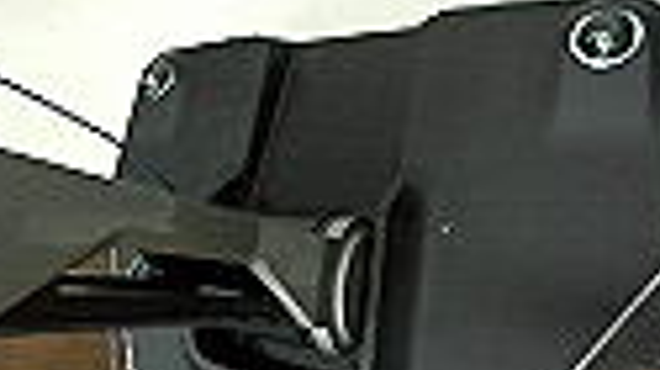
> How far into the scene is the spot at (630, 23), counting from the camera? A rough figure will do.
41 centimeters
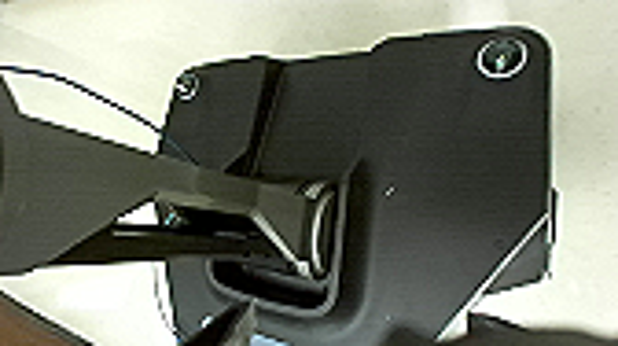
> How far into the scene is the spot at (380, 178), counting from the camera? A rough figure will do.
44 centimeters
